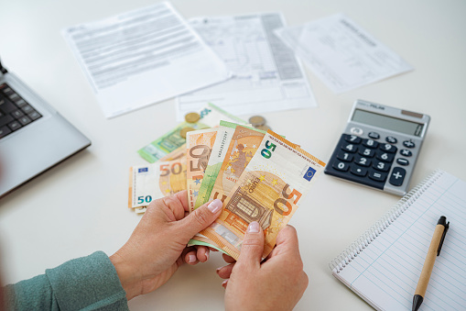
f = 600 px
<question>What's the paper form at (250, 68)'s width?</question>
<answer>21.3 cm</answer>
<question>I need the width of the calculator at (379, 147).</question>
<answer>11.4 cm</answer>
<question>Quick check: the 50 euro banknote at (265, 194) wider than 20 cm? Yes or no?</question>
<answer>no</answer>
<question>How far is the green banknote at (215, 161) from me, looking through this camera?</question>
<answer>64.7 cm</answer>
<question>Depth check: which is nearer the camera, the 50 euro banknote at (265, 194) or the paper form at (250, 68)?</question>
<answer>the 50 euro banknote</answer>
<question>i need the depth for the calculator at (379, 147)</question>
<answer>71.2 cm</answer>
